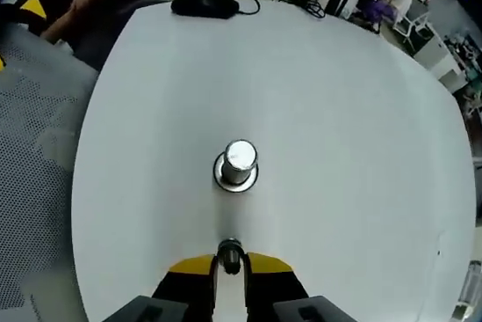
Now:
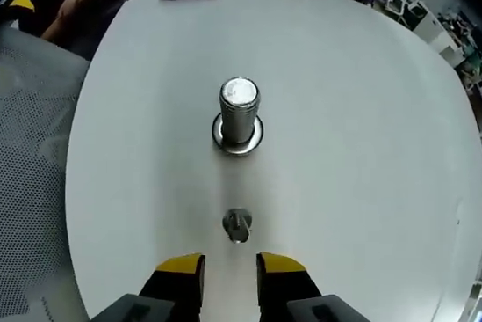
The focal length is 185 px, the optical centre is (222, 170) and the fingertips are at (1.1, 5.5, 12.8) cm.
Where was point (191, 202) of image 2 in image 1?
[189, 223]
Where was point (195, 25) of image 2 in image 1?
[204, 47]
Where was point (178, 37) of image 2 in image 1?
[187, 60]
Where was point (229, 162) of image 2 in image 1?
[226, 197]
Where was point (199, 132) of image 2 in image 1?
[201, 164]
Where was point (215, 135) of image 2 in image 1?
[215, 172]
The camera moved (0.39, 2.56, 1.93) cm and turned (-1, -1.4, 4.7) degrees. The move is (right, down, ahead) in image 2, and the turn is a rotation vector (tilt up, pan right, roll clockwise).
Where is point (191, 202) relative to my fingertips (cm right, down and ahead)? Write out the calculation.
In image 1: (189, 223)
Lens distortion: too large to triangulate
Estimated depth ≈ 14.2 cm
Right of the camera = (x - centre x) · depth / focal length = (191 - 222) · 14.2 / 185 = -2.4 cm
Down from the camera = (y - centre y) · depth / focal length = (202 - 170) · 14.2 / 185 = 2.5 cm
Offset = (right, down, depth) - fingertips = (-2.4, 2.5, 14.2) - (1.1, 5.5, 12.8) = (-3.5, -3.0, 1.4) cm
Is that point where the fingertips would close? no
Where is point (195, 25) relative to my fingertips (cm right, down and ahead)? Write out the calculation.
In image 1: (204, 47)
Lens distortion: too large to triangulate
Estimated depth ≈ 17.6 cm
Right of the camera ≈ -3.4 cm
Down from the camera ≈ -18.1 cm
Offset = (right, down, depth) - fingertips = (-3.4, -18.1, 17.6) - (1.1, 5.5, 12.8) = (-4.5, -23.6, 4.8) cm
Is that point where the fingertips would close? no
